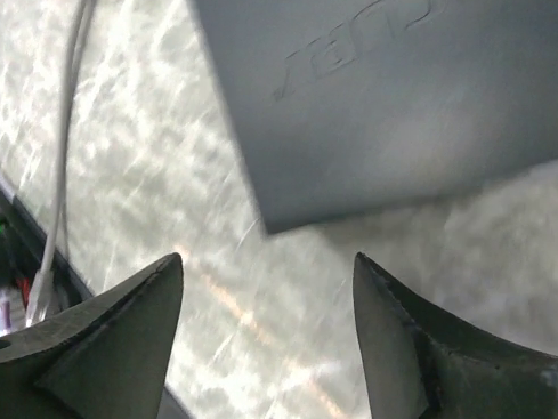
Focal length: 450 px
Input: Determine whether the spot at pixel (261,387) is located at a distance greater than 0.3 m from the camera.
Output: no
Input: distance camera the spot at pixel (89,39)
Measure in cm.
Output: 25.8 cm
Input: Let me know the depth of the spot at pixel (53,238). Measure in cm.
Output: 33.2 cm
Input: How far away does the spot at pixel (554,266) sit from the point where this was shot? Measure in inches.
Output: 5.0 in
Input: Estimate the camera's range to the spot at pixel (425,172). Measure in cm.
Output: 12.2 cm
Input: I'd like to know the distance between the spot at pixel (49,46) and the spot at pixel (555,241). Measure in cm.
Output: 30.1 cm
